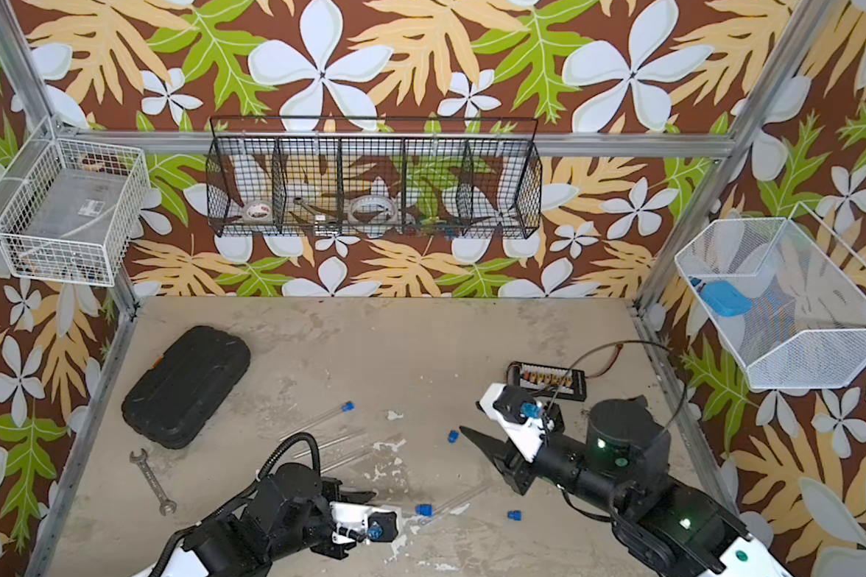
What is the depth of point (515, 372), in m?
1.091
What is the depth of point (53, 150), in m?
0.909
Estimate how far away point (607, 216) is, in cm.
109.6
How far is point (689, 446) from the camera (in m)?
1.025
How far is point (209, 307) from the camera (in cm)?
125.0
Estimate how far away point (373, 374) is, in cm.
110.8
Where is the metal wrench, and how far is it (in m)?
(167, 507), 0.920 m
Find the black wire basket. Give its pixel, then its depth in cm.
(428, 178), 99.8 cm
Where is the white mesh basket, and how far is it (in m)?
(760, 282), 0.899 m
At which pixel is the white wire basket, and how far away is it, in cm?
(70, 212), 87.3 cm
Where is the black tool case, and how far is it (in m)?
(187, 386), 1.005 m
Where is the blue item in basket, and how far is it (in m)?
(727, 301), 0.868 m
